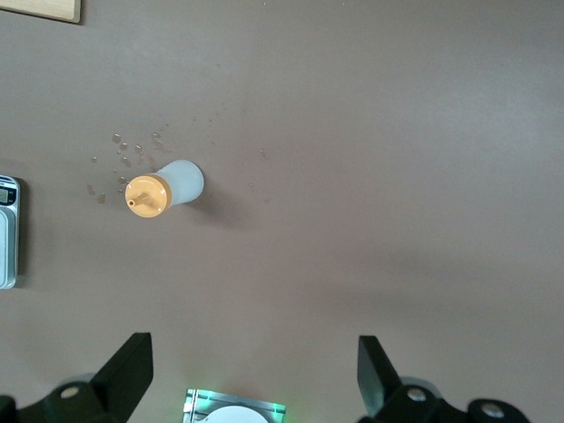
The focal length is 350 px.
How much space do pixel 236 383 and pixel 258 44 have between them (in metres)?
0.607

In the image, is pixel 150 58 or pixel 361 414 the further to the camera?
pixel 361 414

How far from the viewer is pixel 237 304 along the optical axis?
0.637 m

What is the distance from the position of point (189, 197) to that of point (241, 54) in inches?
9.31

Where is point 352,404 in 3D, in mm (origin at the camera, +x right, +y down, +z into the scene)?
(138, 376, 676)

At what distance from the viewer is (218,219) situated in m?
0.605

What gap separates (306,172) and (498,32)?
1.177 ft

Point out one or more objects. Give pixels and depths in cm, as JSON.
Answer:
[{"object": "grey scale", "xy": [2, 231], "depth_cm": 58.1}, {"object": "bare brown table", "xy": [397, 131], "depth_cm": 56.6}, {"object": "sauce", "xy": [162, 187], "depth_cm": 43.2}]

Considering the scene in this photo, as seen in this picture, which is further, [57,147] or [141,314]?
[141,314]

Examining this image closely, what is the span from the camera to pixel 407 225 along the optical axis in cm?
59.8

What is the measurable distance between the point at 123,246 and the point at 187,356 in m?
0.240

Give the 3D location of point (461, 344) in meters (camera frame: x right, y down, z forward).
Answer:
(0.332, 0.246, 0.642)

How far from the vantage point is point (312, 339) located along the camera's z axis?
0.648 metres

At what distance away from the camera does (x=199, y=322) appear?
2.122 feet

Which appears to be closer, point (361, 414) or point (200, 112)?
point (200, 112)

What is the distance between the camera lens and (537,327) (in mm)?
631

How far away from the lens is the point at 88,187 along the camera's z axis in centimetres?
59.8

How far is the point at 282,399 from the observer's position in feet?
2.223
